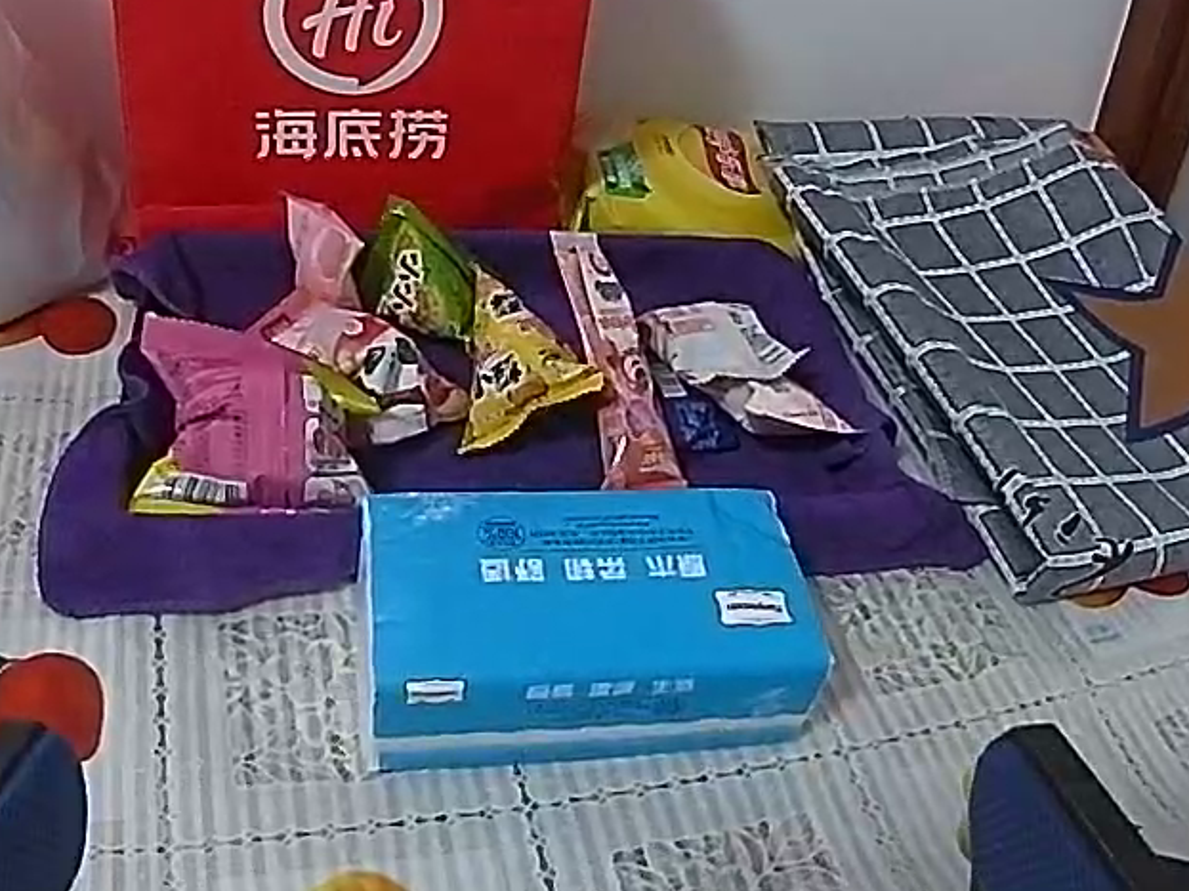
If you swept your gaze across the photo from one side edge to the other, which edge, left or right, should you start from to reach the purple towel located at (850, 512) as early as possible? right
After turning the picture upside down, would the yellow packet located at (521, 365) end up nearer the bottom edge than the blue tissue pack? yes
